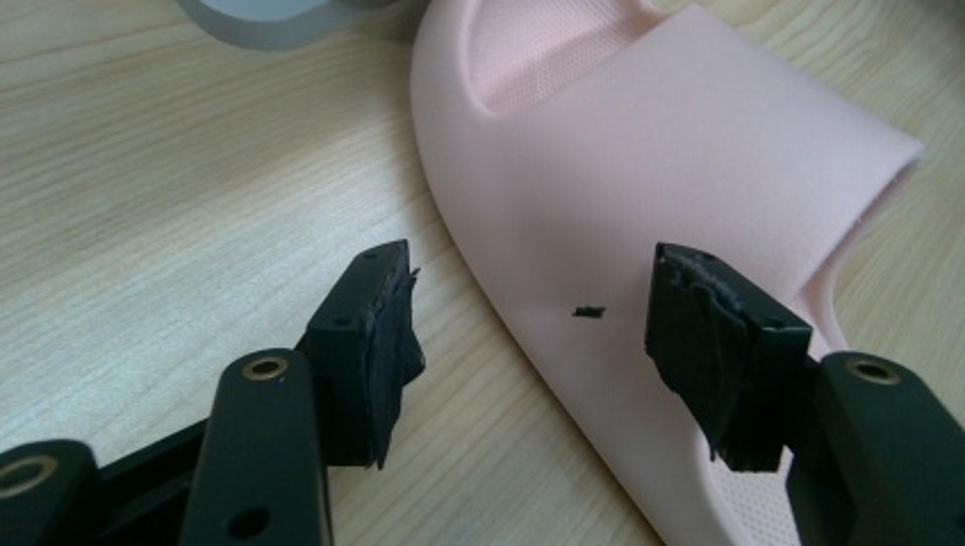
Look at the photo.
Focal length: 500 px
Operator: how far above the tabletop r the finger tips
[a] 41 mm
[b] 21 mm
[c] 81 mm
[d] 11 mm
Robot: [a]
